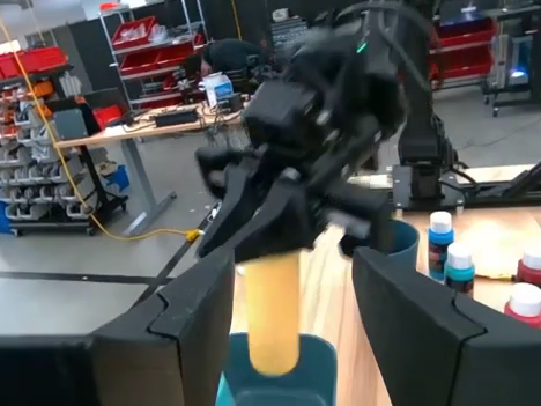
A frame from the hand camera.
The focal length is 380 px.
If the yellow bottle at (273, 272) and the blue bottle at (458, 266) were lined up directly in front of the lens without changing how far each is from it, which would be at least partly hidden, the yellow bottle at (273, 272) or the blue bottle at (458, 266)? the blue bottle
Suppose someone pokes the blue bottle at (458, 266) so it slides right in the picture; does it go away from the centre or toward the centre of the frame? away from the centre
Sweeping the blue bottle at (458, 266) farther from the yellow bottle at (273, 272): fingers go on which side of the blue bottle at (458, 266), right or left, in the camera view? left
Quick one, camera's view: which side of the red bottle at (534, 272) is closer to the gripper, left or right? left
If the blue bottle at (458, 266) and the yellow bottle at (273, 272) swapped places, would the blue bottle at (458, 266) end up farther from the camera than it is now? no
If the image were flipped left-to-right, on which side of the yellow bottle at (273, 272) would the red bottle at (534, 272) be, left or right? left
